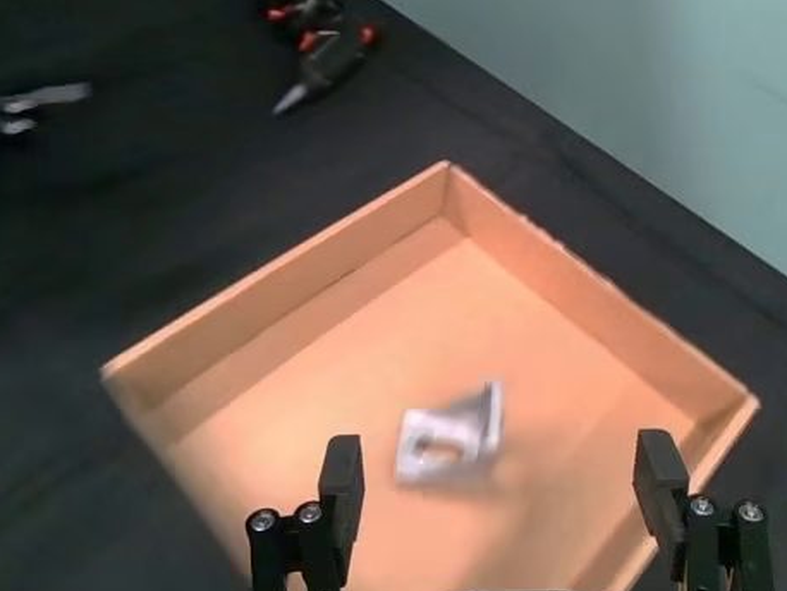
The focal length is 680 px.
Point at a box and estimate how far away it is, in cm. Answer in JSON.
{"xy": [433, 294], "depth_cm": 36.4}
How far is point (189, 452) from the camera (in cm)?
28.9
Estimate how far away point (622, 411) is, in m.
0.333
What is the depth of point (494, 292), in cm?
37.0
